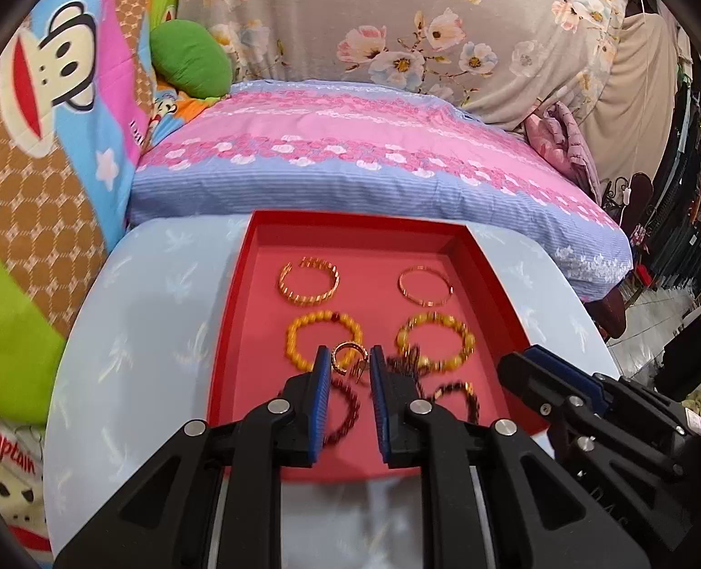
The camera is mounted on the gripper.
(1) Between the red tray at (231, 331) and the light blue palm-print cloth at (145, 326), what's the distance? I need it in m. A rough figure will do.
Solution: approximately 0.11 metres
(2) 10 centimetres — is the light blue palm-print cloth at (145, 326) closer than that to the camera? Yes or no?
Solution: no
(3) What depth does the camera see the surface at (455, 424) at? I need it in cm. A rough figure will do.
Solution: approximately 7 centimetres
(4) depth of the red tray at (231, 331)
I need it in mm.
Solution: approximately 193 millimetres
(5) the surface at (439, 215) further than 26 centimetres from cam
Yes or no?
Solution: yes
